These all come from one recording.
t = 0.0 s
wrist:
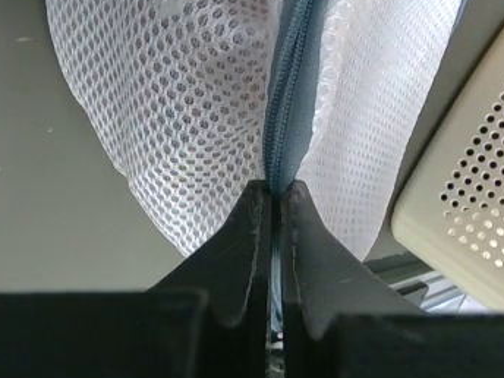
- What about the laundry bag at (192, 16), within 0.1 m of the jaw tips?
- yep
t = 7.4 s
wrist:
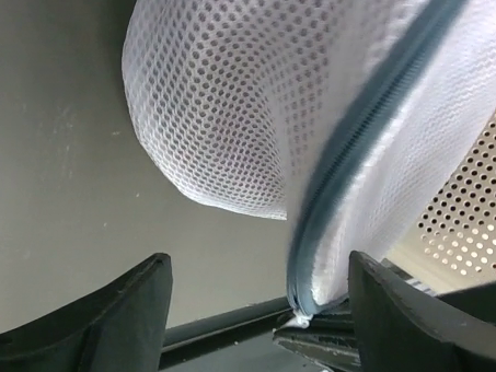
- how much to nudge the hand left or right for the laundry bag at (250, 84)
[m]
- left by 0.003 m
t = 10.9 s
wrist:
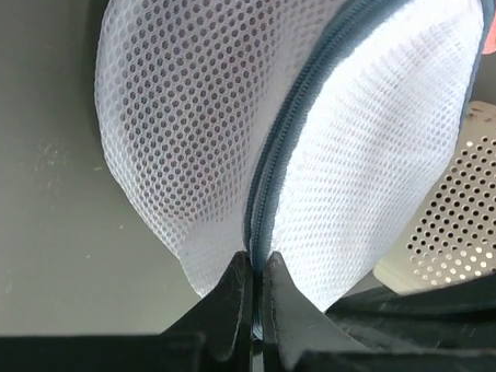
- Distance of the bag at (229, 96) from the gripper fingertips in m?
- 0.058 m
